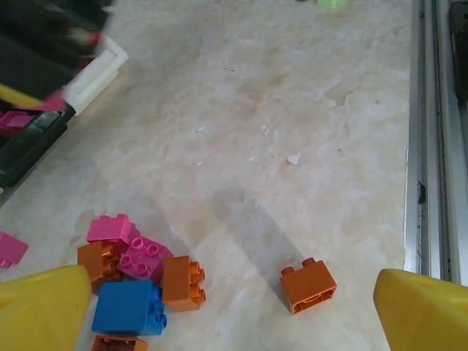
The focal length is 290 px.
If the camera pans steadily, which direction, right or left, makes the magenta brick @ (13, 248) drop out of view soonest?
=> Right
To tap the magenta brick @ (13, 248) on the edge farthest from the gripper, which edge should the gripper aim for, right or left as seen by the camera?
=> Left
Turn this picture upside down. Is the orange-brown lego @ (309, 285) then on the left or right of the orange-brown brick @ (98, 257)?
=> Left
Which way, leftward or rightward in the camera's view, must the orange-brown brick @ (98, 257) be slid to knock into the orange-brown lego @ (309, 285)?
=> Rightward
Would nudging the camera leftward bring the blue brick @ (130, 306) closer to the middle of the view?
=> Yes
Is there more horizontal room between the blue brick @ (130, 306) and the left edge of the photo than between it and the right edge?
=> No
